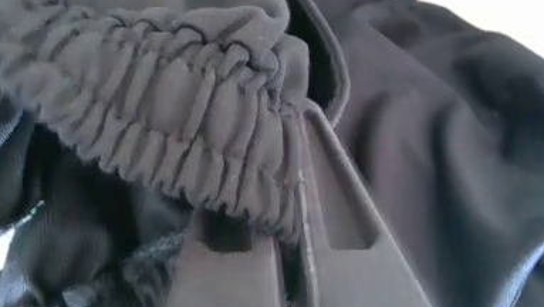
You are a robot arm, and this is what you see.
**Question:** camera to the point at (x=445, y=100) distance pls
(Unit: m) Round it. Just the number.
**Answer:** 0.27

**Question:** Would the point at (x=408, y=84) be more than 0.5 metres from the camera in this shot? Answer yes or no.
**Answer:** no

**Question:** Tell me how far into the scene the point at (x=441, y=240) sits, measured from the camera. (Unit: m) Round it. Just the number.
**Answer:** 0.23

**Question:** From this vantage point, how far off is the point at (x=392, y=141)? (Unit: m) Round it. Just the number.
**Answer:** 0.25

